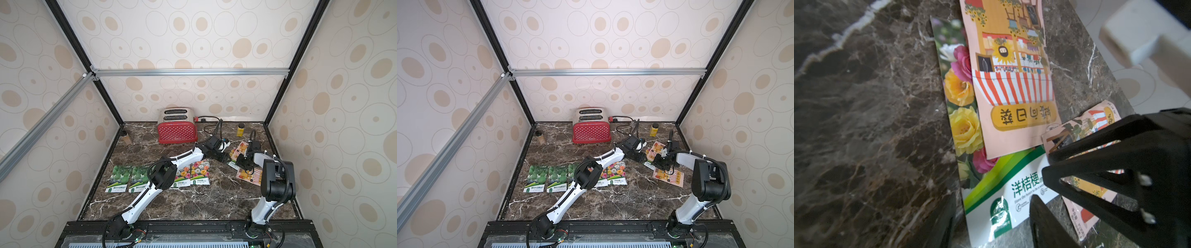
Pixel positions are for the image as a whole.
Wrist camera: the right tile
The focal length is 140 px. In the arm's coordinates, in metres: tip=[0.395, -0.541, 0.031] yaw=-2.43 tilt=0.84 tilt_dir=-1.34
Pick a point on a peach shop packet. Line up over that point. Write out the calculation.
Peach shop packet: pixel (1008, 96)
Going straight down, the gripper lands at: (981, 197)
Offset right in the picture ~ 0.026 m
Offset up in the picture ~ 0.084 m
Picture right, in the arm's axes = (cos(yaw), sin(yaw)) = (cos(-2.43), sin(-2.43)) = (-0.757, -0.653)
Picture up, in the arm's axes = (-sin(yaw), cos(yaw)) = (0.653, -0.757)
Move = offset right * picture right + offset up * picture up = 0.026 * (-0.757, -0.653) + 0.084 * (0.653, -0.757) = (0.035, -0.081) m
Target = tip + move = (0.395, -0.541) + (0.035, -0.081) = (0.430, -0.622) m
Distance to move = sqrt(0.035**2 + (-0.081)**2) = 0.088 m
Lined up before the move (within 0.02 m)? 0.088 >= 0.02, so no
